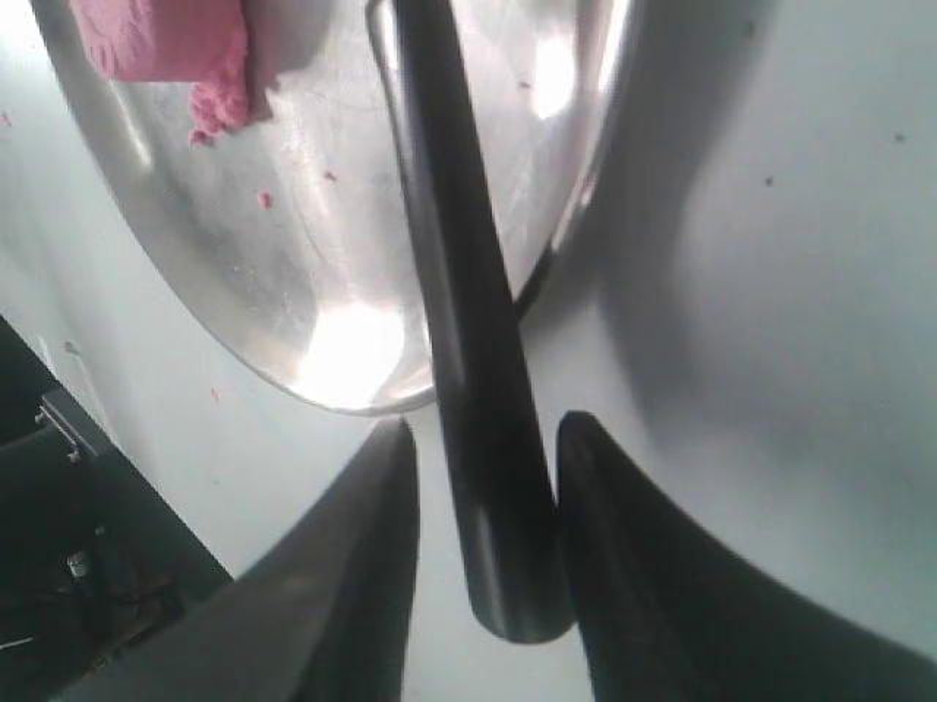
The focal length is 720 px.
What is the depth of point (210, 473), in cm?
35.6
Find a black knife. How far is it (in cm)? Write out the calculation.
Pixel: (461, 323)
Endpoints: (430, 326), (513, 311)
Apparent size = √((513 - 430)² + (326 - 311)²) = 84 px
Physical size ≈ 1.3 cm
Depth = focal length × physical size / apparent size = 720 × 1.3 / 84 = 11.1 cm
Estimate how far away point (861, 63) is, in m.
0.093
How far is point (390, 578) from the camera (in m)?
0.101
